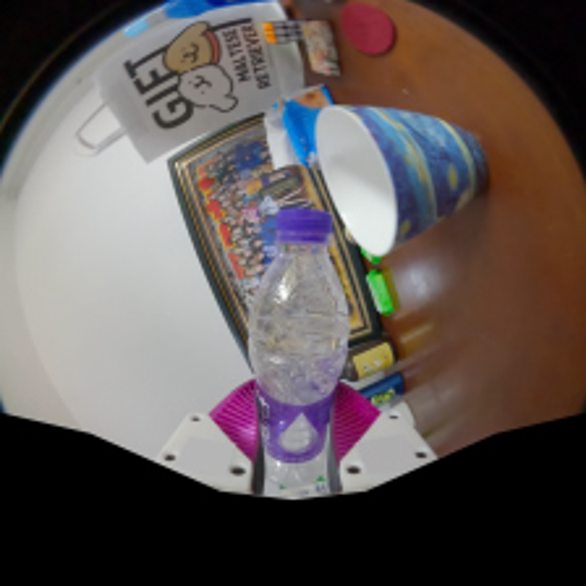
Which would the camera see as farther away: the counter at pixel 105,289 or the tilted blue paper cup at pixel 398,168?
The counter
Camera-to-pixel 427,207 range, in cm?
9.5cm
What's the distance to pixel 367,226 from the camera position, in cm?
12.2cm
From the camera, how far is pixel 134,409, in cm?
66.5cm
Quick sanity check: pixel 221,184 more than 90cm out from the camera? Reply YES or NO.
NO
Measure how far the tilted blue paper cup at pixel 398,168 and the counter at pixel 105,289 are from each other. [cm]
84.5cm
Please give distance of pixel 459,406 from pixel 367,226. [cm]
30.7cm
